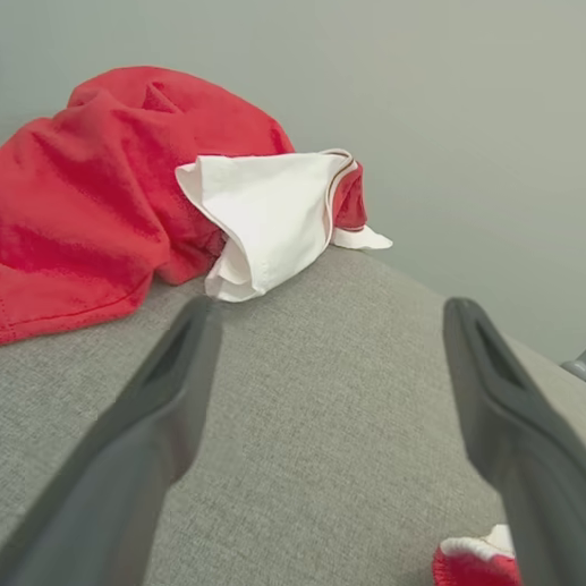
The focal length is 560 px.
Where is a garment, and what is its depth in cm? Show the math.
Pixel: (262, 196)
Endpoints: (257, 156), (300, 271)
Apparent span = √((300 - 257)² + (271 - 156)²) = 123 px
Physical span ≈ 7.1 cm
Depth = focal length × physical span / apparent span = 560 × 7.1 / 123 = 32.3 cm
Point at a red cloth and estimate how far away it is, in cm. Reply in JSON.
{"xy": [81, 224], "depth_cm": 27.0}
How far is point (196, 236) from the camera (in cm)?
30.7
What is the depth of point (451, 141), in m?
0.692
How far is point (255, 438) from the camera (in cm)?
25.1
